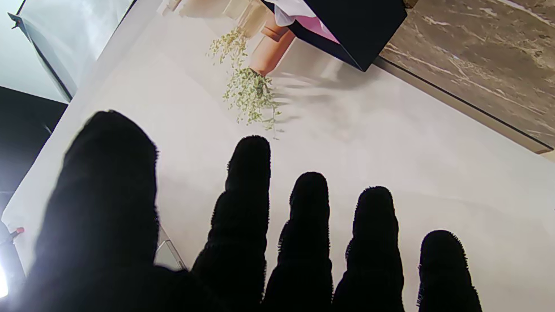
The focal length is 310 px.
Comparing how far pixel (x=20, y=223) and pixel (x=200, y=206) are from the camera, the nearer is pixel (x=200, y=206).
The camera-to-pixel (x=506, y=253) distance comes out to 46.8 centimetres.
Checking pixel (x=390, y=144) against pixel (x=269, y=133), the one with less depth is pixel (x=390, y=144).
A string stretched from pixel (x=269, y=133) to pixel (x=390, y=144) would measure 27.3 centimetres.
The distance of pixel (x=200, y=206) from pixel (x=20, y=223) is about 85.9 centimetres.
